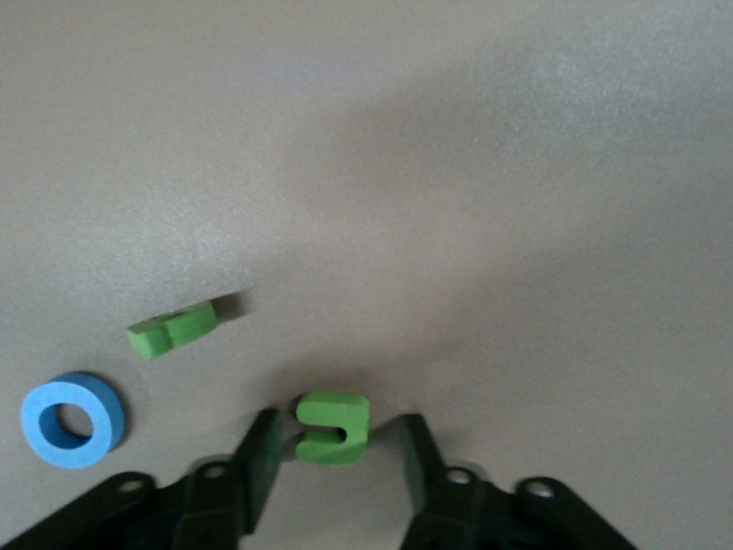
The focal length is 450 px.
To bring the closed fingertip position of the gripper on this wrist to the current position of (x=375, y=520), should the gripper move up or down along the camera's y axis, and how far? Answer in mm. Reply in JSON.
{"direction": "down", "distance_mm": 25}

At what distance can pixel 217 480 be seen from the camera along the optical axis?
11.3 centimetres

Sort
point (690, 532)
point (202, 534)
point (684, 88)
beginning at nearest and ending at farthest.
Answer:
point (202, 534), point (684, 88), point (690, 532)

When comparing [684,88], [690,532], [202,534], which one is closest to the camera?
[202,534]

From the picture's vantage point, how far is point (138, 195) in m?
0.141

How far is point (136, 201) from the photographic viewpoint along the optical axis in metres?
0.141

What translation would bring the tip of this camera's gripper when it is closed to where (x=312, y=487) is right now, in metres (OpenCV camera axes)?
(-0.010, 0.012, -0.006)

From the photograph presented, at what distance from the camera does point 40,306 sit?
0.492 ft

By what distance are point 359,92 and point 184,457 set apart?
13.8 cm

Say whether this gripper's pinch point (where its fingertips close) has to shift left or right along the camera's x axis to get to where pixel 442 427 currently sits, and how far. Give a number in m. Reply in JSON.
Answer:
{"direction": "right", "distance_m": 0.035}

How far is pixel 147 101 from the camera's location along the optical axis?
135mm

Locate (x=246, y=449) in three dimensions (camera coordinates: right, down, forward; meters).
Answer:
(-0.036, 0.050, 0.131)

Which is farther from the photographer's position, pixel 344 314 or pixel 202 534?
pixel 344 314

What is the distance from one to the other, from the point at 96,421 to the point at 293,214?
0.097 meters

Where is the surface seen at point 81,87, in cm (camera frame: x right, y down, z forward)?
(-8.9, -5.9, 13.5)

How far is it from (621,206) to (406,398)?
9.1cm

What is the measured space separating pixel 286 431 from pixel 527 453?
8.3 cm

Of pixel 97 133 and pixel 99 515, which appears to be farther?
pixel 97 133

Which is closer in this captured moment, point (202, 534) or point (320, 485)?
point (202, 534)

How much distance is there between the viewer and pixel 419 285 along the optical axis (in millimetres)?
143

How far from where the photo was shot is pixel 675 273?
138 millimetres

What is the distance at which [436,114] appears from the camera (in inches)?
5.22

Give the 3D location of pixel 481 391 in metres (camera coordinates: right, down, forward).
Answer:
(0.037, 0.037, 0.149)

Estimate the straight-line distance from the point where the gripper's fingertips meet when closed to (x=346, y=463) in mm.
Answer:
17

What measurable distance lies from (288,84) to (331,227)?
45 mm

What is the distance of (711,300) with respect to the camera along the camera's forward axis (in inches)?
5.49

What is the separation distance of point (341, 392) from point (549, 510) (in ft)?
0.239
